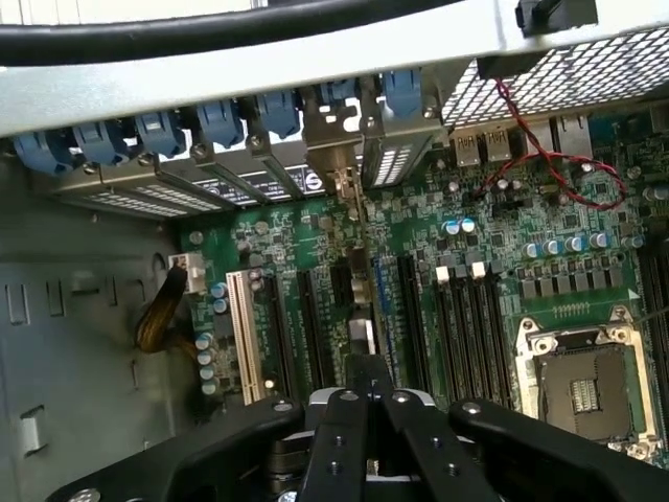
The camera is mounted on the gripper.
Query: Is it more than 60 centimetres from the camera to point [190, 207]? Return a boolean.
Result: false
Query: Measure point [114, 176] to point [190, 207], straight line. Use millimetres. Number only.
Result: 80
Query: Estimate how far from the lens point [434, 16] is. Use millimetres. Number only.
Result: 101
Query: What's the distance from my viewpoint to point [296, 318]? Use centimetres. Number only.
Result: 25.4
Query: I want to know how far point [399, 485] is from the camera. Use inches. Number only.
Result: 3.2
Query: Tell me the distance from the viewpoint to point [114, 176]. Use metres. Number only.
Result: 0.147
